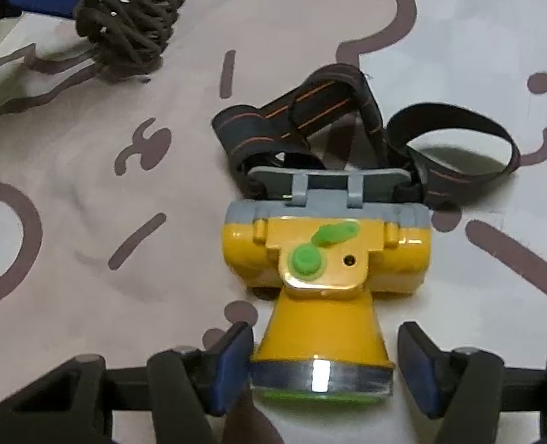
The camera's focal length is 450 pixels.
Operator: What is the true 3D distance from the point at (91, 215) to the point at (430, 346)?
Robot: 17.7 centimetres.
Operator: The clip at (133, 11) vs the point at (246, 298): is the first one farther from the camera? Write 1 for yes and 0 for no.
Robot: 1
Operator: which of the point at (234, 250) and the point at (113, 226) does the camera see from farther away
Robot: The point at (113, 226).
Operator: The point at (520, 393) is how far from the camera?
Robot: 8.1 centimetres.
